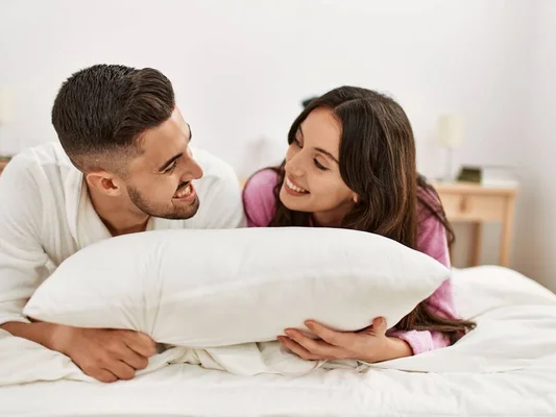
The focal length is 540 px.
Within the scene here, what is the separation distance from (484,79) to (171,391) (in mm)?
2463

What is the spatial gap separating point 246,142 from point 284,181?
1366mm

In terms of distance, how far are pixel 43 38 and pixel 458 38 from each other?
1.98 metres

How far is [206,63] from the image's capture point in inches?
98.0

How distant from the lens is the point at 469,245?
113 inches

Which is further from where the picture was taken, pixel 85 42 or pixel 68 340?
pixel 85 42

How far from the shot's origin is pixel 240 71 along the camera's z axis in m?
2.56

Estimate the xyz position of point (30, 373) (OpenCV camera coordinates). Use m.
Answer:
(-0.39, 0.26, 0.87)

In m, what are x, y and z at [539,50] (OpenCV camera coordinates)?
(1.29, -0.78, 2.63)

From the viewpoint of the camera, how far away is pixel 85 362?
894 mm

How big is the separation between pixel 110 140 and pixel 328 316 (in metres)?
0.49

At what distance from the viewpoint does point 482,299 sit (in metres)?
1.36

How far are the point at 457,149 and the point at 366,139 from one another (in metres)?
1.84

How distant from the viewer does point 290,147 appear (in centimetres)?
129

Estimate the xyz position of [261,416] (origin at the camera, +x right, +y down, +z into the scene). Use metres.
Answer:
(-0.02, 0.31, 0.80)

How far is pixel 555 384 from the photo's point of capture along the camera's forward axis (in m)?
0.90

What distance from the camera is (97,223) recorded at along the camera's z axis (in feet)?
3.58

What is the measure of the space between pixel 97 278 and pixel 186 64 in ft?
5.80

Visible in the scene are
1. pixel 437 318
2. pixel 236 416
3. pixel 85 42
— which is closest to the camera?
pixel 236 416

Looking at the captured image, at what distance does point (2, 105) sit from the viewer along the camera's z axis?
2.31 meters

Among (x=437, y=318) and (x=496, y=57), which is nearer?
(x=437, y=318)

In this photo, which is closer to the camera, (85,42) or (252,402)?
(252,402)

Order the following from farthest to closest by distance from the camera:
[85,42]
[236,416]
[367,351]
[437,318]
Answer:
[85,42], [437,318], [367,351], [236,416]
